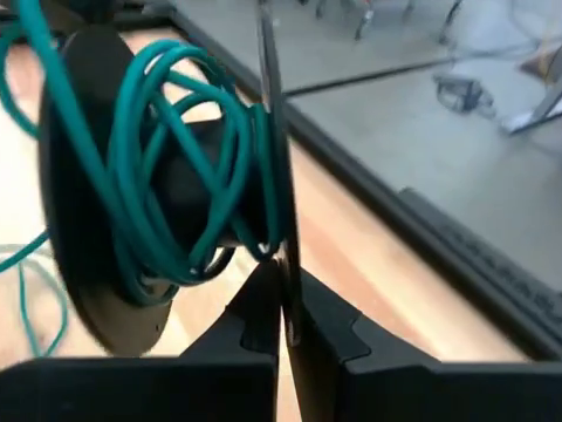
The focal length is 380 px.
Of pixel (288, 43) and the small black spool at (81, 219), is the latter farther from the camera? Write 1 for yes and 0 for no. 0
